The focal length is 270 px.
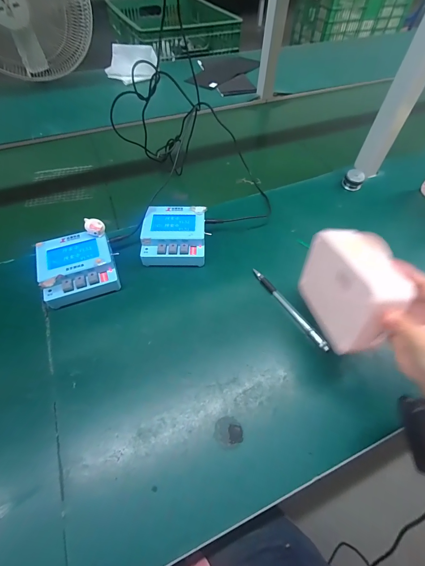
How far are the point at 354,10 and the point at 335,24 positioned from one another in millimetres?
136

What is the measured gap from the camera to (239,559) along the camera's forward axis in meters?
0.351

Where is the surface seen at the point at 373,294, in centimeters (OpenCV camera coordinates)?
(15.1, 1.0, 25.3)

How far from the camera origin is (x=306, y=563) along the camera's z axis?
0.365m

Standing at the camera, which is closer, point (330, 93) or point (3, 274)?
point (3, 274)

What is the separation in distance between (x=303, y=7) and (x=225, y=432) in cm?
271.0

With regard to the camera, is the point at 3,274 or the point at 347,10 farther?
the point at 347,10

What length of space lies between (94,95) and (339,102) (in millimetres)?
793

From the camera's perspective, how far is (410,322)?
25.9cm

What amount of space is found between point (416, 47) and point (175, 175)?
468 mm

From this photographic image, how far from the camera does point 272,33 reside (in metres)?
0.691

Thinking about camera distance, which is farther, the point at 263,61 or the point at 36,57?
the point at 36,57

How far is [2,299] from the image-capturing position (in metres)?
0.475

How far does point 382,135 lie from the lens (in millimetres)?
516

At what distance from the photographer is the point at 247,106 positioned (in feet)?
2.697

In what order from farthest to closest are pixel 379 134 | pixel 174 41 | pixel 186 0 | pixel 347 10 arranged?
pixel 347 10 > pixel 186 0 > pixel 174 41 > pixel 379 134

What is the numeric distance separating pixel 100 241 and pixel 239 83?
803 mm

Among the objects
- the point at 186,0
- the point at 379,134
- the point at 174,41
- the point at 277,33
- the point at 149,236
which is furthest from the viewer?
the point at 186,0

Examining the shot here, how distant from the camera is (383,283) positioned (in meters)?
0.258

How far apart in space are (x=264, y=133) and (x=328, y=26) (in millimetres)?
1559

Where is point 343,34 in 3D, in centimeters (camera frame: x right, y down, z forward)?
(88.5, -169.7, 177.5)

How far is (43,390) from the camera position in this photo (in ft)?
1.120

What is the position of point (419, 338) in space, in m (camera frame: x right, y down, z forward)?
(0.197, 0.052, 0.258)
